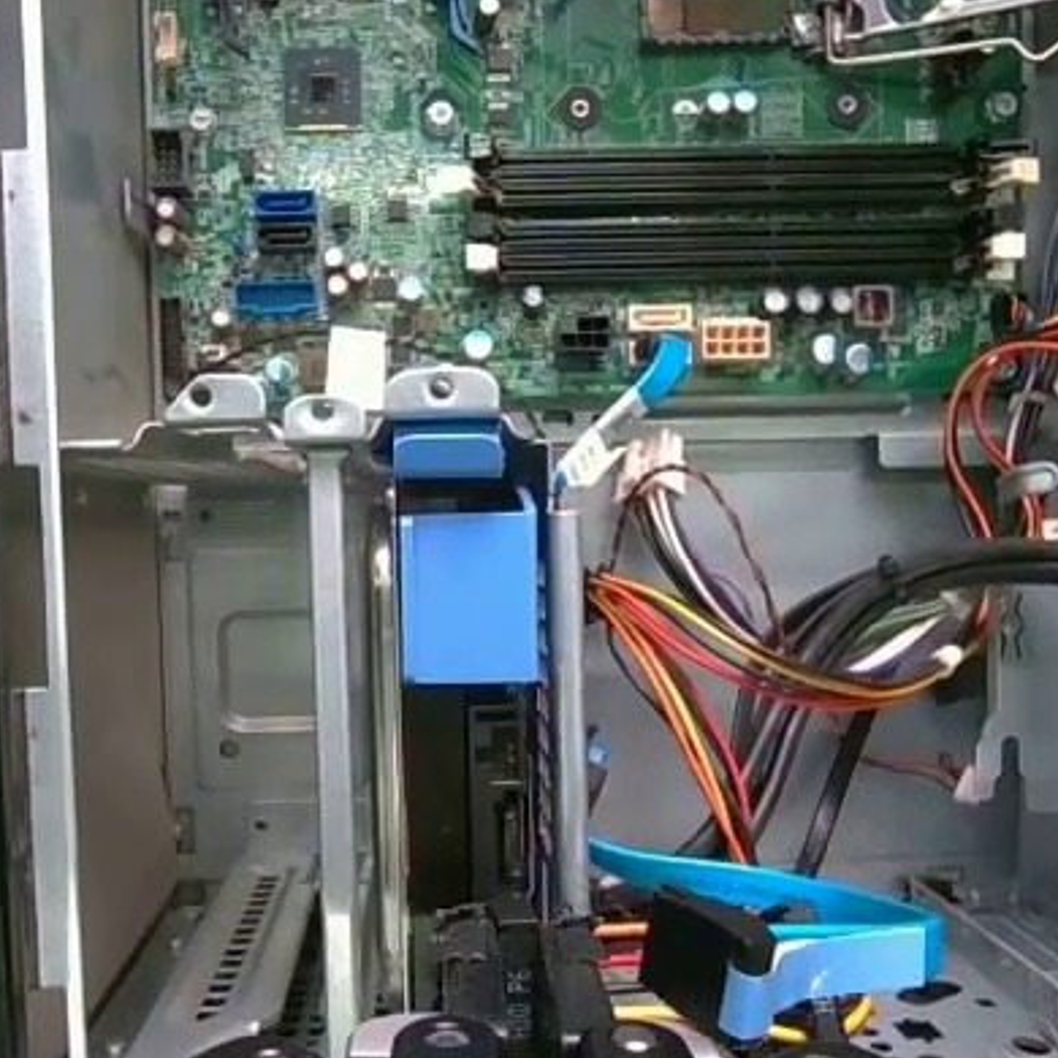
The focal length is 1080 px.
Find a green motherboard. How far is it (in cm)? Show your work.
Location: (362, 63)
Endpoints: (155, 157), (948, 157)
Size in pixels = 948 - 155 = 793 px
Real size ≈ 21.6 cm
Depth = focal length × real size / size in pixels = 1080 × 21.6 / 793 = 29.4 cm
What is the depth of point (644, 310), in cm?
29.2
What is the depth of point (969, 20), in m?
0.28
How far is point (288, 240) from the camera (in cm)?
29.2
